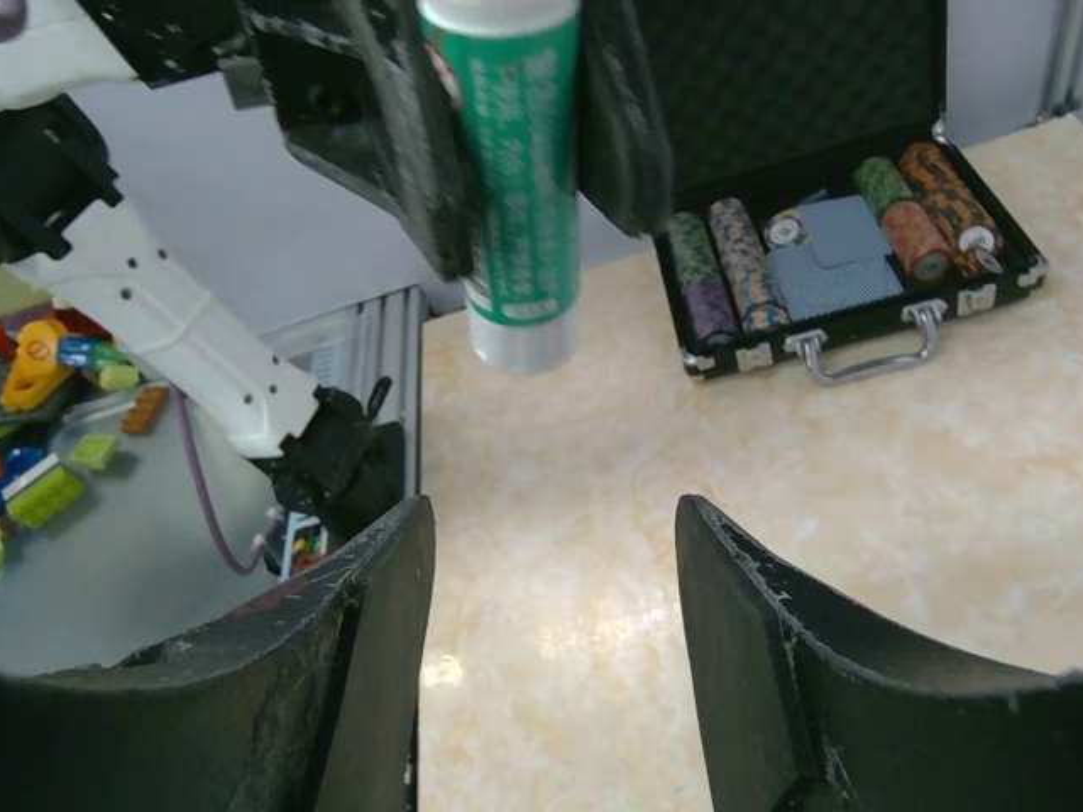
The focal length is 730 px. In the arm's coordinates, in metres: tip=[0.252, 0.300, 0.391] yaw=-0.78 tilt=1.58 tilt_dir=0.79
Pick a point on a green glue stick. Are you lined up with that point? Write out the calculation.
Green glue stick: at (503, 43)
Where the gripper would land if it went straight down: (556, 511)
Error right in the image: about 0.017 m (measured in the arm's xy plane; from this camera angle, the point appears left of the landing spot)
Error up in the image: about 0.007 m
Image right, in the arm's axes = (cos(yaw), sin(yaw)) = (cos(-0.78), sin(-0.78)) = (0.711, -0.703)
Image up, in the arm's axes = (-sin(yaw), cos(yaw)) = (0.703, 0.711)
Move = error right * image right + error up * image up = 0.017 * (0.711, -0.703) + 0.007 * (0.703, 0.711) = (0.017, -0.007) m
Target = tip + move = (0.252, 0.300) + (0.017, -0.007) = (0.269, 0.293) m
Length of the move = sqrt(0.017^2 + (-0.007)^2) = 0.018 m
Lined up (within 0.02 m)? 0.018 < 0.02, so yes
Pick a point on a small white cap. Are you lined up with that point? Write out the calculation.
Small white cap: at (528, 351)
Where the gripper would land if it went straight down: (556, 511)
Error right in the image: about 0.006 m (measured in the arm's xy plane; from this camera angle, the point appears left of the landing spot)
Error up in the image: about 0.002 m
Image right, in the arm's axes = (cos(yaw), sin(yaw)) = (cos(-0.78), sin(-0.78)) = (0.711, -0.703)
Image up, in the arm's axes = (-sin(yaw), cos(yaw)) = (0.703, 0.711)
Move = error right * image right + error up * image up = 0.006 * (0.711, -0.703) + 0.002 * (0.703, 0.711) = (0.006, -0.003) m
Target = tip + move = (0.252, 0.300) + (0.006, -0.003) = (0.258, 0.297) m
Length of the move = sqrt(0.006^2 + (-0.003)^2) = 0.007 m
Lined up (within 0.02 m)? 0.007 < 0.02, so yes
